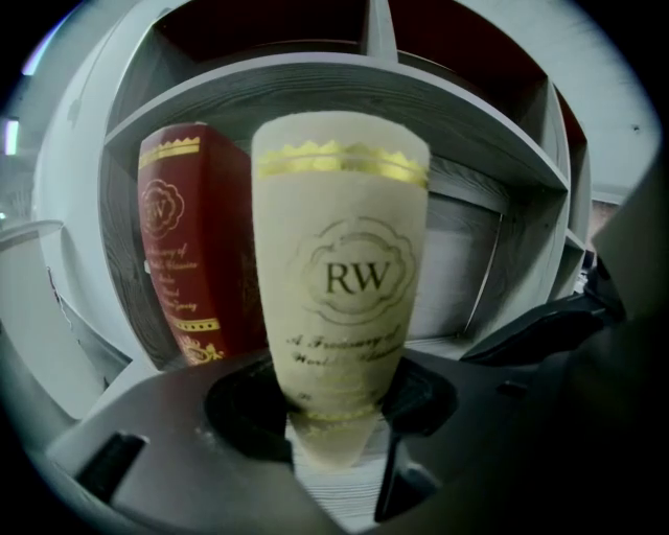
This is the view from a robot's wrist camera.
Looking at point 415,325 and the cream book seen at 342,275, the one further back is point 415,325.
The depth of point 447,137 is 12 cm.
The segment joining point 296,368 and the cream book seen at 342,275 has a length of 4 cm.
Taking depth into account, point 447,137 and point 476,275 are 27 cm apart.
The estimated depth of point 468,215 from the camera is 22 cm.
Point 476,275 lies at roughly 26 cm from the camera.
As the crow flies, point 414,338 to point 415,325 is 3 cm.
